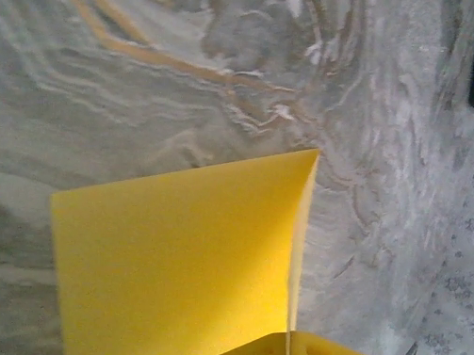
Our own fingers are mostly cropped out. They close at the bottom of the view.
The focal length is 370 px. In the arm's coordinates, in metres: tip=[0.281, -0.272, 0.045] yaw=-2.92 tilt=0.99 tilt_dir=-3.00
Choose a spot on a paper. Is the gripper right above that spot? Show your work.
Paper: pixel (178, 264)
Going straight down, the gripper lands at: (202, 308)
Offset right in the picture: about -0.005 m
Offset up in the picture: about 0.020 m
Picture right, in the arm's axes = (cos(yaw), sin(yaw)) = (cos(-2.92), sin(-2.92)) = (-0.976, -0.220)
Picture up, in the arm's axes = (-sin(yaw), cos(yaw)) = (0.220, -0.976)
Move = offset right * picture right + offset up * picture up = -0.005 * (-0.976, -0.220) + 0.020 * (0.220, -0.976) = (0.009, -0.018) m
Goal = tip + move = (0.281, -0.272) + (0.009, -0.018) = (0.290, -0.290) m
Length of the move = sqrt(0.009^2 + (-0.018)^2) = 0.02012 m
Lined up (within 0.02 m)? 0.02012 >= 0.02, so no
